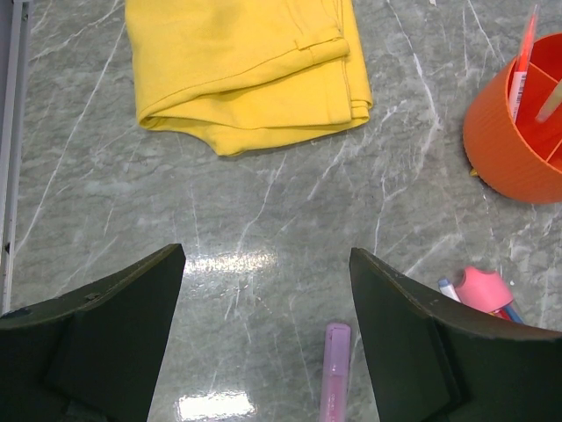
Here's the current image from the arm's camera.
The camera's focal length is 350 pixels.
Along where the gripper points, the separation between its tips and the red pen at (523, 59) is 0.218 meters.
The organiser at (518, 158) lies to the gripper's right.
The approach depth from the fingertips to the organiser at (518, 158) is about 0.152 meters.
The TCP must translate sideways to align with the red pen at (523, 59), by 0.219 meters right.
